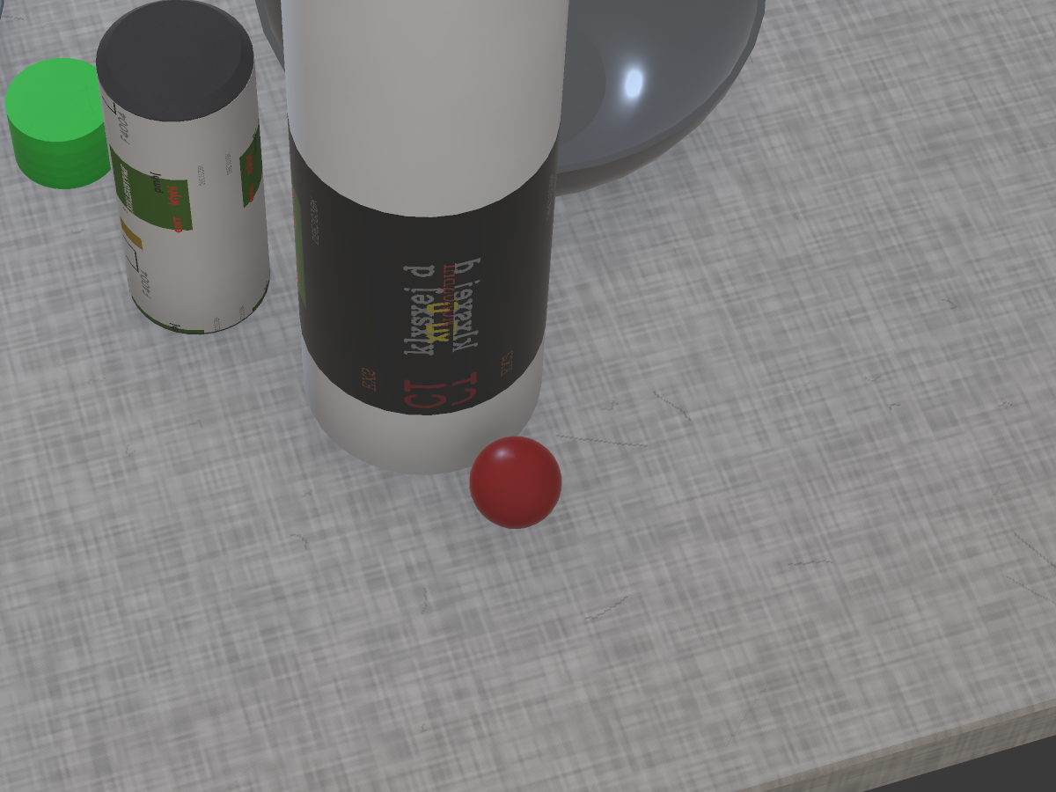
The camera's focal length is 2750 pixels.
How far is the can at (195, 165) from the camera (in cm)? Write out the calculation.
Real span ≈ 5.2 cm
Edge pixels: (112, 176), (260, 157)
Apparent span = √((260 − 112)² + (176 − 157)²) = 149 px
Depth = focal length × real span ÷ apparent span = 2750 × 5.2 ÷ 149 = 96.0 cm
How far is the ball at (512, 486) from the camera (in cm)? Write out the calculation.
Real span ≈ 3.2 cm
Edge pixels: (490, 520), (540, 444)
Apparent span = √((540 − 490)² + (520 − 444)²) = 91 px
Depth = focal length × real span ÷ apparent span = 2750 × 3.2 ÷ 91 = 96.7 cm
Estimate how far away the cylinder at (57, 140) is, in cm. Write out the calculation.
Real span ≈ 4.9 cm
Edge pixels: (46, 60), (65, 188)
Apparent span = √((65 − 46)² + (188 − 60)²) = 129 px
Depth = focal length × real span ÷ apparent span = 2750 × 4.9 ÷ 129 = 104.5 cm
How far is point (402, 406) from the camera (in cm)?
95.4
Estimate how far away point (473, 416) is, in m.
0.967
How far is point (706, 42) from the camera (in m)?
1.069
